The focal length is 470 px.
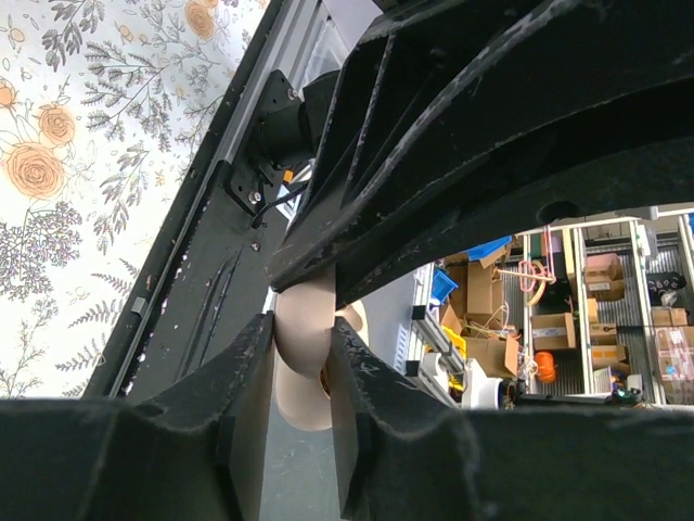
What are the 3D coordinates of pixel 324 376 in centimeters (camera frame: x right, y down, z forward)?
(-0.7, 3.4, 13.8)

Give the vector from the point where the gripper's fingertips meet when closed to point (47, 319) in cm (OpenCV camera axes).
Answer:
(-19.4, 2.1, 15.8)

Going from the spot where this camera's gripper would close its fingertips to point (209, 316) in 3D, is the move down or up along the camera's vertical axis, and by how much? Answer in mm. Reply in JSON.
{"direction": "down", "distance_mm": 34}

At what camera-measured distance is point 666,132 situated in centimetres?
8.5

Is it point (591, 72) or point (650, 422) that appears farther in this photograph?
point (591, 72)

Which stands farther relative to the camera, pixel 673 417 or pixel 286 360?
pixel 286 360

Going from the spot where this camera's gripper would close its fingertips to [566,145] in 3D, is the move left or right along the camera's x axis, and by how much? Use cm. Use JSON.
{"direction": "right", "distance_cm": 6.0}

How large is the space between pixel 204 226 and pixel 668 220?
15.055ft

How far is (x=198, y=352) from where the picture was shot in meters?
0.42

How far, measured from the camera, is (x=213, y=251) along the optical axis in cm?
45.3

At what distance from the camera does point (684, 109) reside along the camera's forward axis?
3.31 inches

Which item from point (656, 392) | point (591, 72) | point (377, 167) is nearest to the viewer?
point (591, 72)

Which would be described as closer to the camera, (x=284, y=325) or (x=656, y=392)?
(x=284, y=325)

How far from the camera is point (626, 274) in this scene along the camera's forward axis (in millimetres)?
4012

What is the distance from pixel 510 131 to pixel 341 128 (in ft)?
0.21

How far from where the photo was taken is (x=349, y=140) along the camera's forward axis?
14.5 centimetres

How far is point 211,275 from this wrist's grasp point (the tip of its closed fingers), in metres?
0.32

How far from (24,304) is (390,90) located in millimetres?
294

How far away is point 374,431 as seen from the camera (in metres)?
0.07

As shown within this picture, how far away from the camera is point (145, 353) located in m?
0.37

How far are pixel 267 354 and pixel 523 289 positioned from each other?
4075 mm

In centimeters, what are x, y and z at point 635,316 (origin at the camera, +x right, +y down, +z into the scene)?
(225.9, 44.1, 384.7)

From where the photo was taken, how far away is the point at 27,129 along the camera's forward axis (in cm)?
30.9

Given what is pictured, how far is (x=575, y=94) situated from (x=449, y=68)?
4.3 centimetres

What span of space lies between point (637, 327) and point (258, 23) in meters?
4.08

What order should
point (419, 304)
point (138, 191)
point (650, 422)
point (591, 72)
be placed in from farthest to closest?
point (419, 304), point (138, 191), point (591, 72), point (650, 422)

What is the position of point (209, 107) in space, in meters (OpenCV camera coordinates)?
(-0.144, -0.159, 0.476)
